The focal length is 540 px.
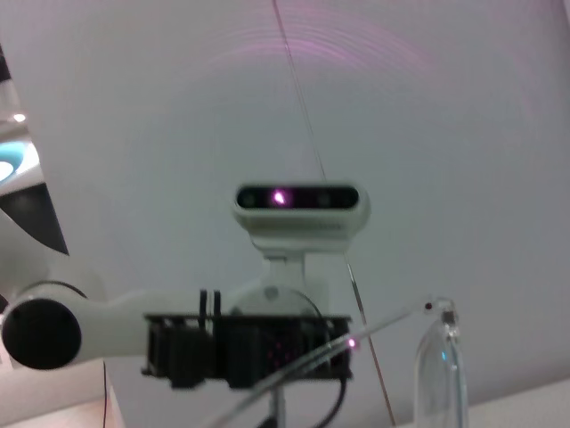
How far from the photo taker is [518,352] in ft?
2.480

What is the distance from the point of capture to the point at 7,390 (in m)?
3.575

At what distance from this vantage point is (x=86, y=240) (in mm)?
757

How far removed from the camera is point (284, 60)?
2.356ft

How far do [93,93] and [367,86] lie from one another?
0.368m

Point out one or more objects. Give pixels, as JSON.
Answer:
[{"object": "clear glasses", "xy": [441, 370]}]

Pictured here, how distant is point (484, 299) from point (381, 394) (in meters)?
0.196

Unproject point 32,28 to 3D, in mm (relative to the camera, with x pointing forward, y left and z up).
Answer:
(726, 345, 249)

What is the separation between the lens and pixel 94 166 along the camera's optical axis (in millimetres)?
745

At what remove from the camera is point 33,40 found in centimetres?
72.8

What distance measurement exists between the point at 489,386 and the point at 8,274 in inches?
24.72

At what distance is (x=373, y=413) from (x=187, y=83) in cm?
52.6

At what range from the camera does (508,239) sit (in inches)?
29.08

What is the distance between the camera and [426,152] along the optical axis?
728 mm

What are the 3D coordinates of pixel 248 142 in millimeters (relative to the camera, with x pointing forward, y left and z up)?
(733, 57, 99)
